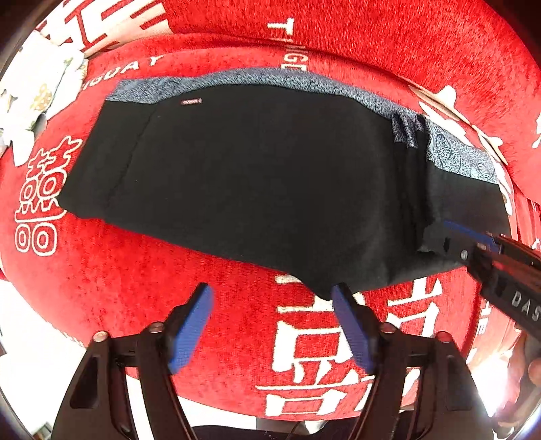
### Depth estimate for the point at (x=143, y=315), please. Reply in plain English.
Relative to the camera, the point at (x=143, y=315) sits at a depth of 15.9 cm.

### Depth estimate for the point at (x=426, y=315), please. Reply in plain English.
Relative to the camera, the point at (x=426, y=315) sits at a depth of 16.2 cm.

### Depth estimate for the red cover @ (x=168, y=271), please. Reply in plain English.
Relative to the camera, the red cover @ (x=168, y=271) sits at a depth of 16.2 cm.

